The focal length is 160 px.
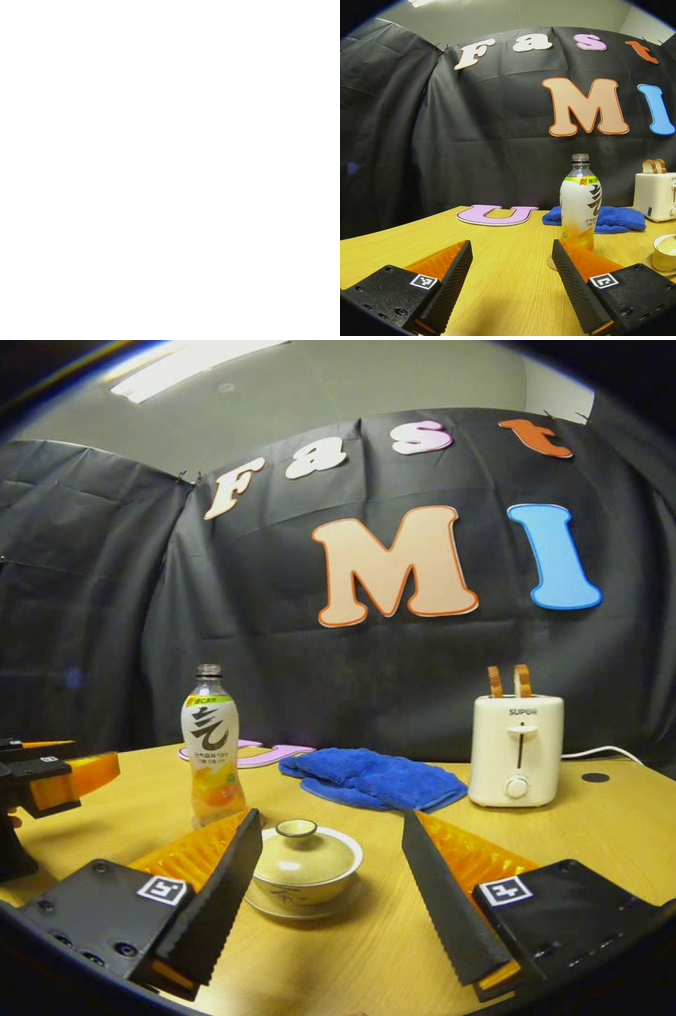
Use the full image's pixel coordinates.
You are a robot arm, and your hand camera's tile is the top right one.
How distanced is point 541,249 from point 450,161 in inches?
26.55

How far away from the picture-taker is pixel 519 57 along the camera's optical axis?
0.70 meters

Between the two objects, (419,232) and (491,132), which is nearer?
(419,232)

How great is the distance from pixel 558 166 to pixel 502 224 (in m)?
0.37

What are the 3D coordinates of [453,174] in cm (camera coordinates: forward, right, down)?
(81.4, -29.0, 4.1)

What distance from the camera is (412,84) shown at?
72.0cm

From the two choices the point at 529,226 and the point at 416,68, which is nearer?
the point at 529,226

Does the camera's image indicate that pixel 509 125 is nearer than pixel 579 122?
No

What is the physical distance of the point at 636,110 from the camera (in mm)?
525

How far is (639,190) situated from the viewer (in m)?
0.47

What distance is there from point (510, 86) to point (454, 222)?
29.47 inches

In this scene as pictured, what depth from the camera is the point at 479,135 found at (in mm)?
795

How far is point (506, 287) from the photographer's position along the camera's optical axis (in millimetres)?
183

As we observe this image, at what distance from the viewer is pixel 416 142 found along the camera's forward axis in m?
0.78

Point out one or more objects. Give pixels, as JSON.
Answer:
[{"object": "round coaster", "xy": [551, 263]}, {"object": "water bottle", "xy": [580, 204]}]

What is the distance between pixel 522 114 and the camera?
28.02 inches

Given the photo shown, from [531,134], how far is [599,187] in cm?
53.7

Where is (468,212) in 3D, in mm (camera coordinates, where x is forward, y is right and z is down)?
(655, -171, 218)
